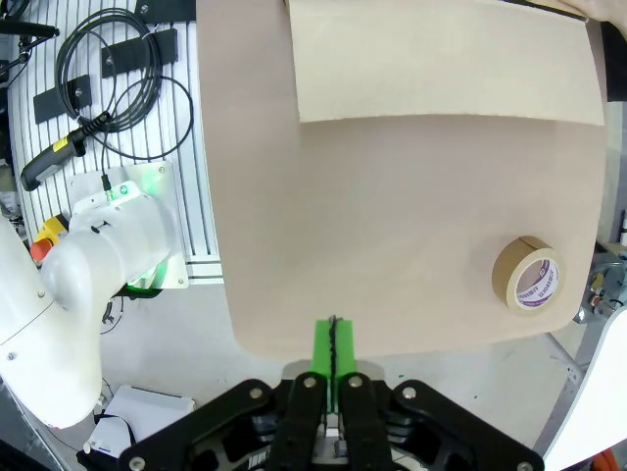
Range to the surface at (455, 68)? Give it in millimeters.
Answer: 274 millimeters.
Is the surface at (264, 322) nearer than 300 millimeters to the camera or not?
Answer: No.
In terms of depth, which comes first from the camera: the surface at (200, 347) or the surface at (487, 292)?
Answer: The surface at (487, 292).
